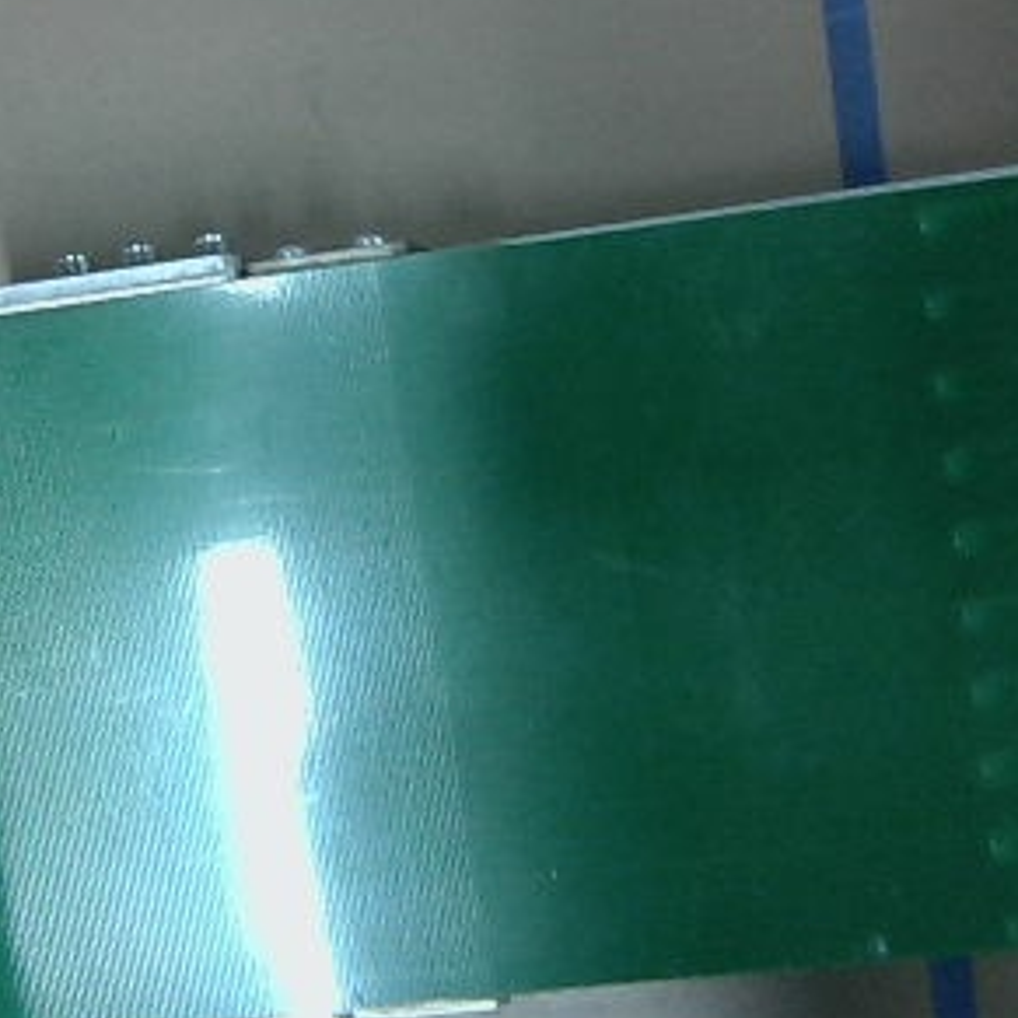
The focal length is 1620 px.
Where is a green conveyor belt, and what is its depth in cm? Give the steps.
Pixel: (967, 564)
Edges: (691, 223), (773, 964)
Size in the image = sqrt((773 - 691)^2 + (964 - 223)^2) = 746 px
Real size: about 14.5 cm
Depth = focal length * real size / size in the image = 1620 * 14.5 / 746 = 31.5 cm
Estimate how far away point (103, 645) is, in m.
0.33
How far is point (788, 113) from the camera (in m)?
0.37
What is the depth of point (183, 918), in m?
0.33
